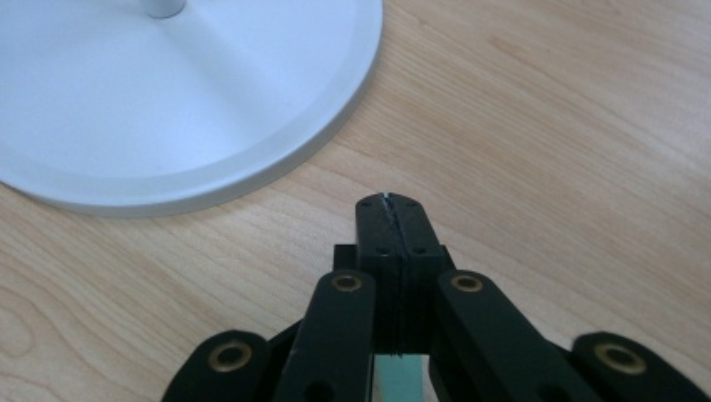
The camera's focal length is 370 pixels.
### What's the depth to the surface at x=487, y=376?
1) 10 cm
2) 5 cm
2

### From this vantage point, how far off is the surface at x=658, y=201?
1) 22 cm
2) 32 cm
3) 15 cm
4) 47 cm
3

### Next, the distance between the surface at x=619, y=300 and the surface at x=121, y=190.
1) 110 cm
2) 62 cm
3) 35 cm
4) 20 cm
4

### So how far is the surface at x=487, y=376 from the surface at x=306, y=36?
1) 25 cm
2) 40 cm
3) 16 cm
3

